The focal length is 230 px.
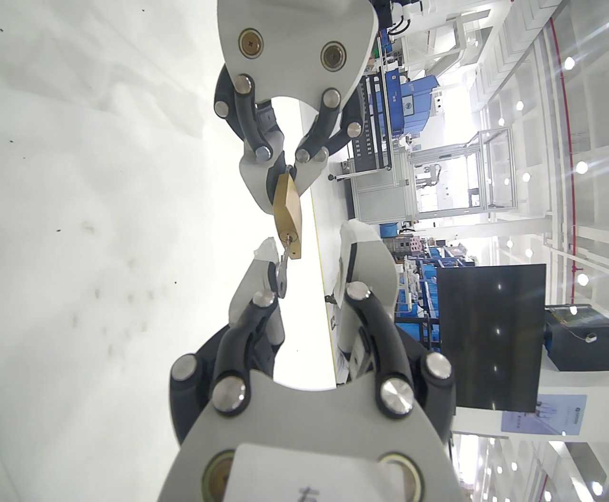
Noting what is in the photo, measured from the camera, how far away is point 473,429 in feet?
8.067

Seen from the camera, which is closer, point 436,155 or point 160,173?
point 160,173

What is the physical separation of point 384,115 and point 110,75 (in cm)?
276.2

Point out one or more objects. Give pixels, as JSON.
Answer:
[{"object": "silver key", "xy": [283, 274]}, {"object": "small brass padlock", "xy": [287, 215]}]

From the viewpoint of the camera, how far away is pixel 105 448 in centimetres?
14.9

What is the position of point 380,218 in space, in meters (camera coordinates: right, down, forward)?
(1.046, -0.297, 3.101)

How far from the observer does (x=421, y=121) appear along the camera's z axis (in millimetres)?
6072

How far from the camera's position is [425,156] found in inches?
111.42

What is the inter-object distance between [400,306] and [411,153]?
1990 millimetres

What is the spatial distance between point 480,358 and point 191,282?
2.548m

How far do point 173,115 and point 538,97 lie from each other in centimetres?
665.4

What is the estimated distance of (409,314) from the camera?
277.7cm

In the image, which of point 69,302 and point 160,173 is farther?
point 160,173

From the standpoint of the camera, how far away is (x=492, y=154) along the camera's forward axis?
283.2 centimetres

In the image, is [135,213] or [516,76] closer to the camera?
[135,213]

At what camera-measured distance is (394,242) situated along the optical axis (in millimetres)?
5420

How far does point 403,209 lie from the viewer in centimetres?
295.8

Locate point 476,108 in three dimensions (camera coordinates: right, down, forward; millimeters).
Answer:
(4471, -3450, 5598)
